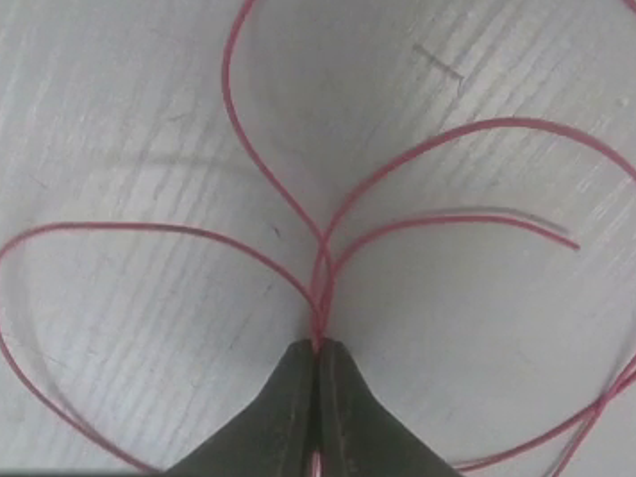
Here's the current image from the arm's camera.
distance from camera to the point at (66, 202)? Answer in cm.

approx. 13.4 centimetres

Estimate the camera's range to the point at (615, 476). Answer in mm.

approx. 164 millimetres

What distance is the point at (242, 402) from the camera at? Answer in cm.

approx. 15.3 centimetres

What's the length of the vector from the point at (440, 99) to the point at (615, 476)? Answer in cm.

approx. 10.3 centimetres

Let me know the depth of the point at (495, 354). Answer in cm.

approx. 14.9 centimetres

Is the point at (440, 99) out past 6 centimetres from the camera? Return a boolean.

true

